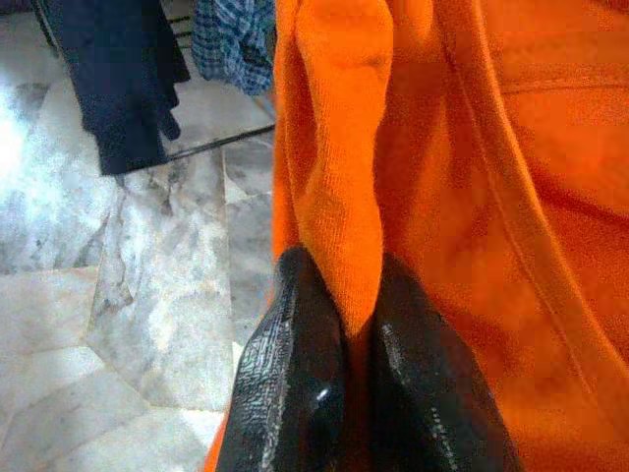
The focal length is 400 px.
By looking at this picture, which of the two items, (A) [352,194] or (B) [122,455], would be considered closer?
(A) [352,194]

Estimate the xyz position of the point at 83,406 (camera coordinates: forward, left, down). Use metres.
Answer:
(0.713, 0.424, 0.313)

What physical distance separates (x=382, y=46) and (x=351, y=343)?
0.211ft

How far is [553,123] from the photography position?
0.325 ft

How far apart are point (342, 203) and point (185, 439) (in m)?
0.76

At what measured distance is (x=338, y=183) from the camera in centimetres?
6.9

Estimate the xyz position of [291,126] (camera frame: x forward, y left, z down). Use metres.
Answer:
(0.086, 0.006, -0.023)

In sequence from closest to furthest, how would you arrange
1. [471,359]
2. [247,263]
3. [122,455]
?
1. [471,359]
2. [122,455]
3. [247,263]

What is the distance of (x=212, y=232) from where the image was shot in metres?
0.99

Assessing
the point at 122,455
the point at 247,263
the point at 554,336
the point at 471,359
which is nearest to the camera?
the point at 471,359

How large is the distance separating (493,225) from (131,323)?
2.806 feet

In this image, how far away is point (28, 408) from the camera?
2.328 feet

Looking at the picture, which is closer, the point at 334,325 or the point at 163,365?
the point at 334,325

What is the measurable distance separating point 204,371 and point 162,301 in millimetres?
187

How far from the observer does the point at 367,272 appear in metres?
0.07

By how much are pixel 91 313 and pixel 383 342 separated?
0.91 m

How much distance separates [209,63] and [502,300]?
2.122 feet

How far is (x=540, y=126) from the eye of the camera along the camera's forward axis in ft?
0.33

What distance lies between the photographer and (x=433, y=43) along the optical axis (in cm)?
9.9

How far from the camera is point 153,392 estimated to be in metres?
0.73

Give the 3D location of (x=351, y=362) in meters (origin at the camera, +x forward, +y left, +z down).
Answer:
(0.066, -0.005, 0.021)

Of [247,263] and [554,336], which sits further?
[247,263]

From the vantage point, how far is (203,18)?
570 mm
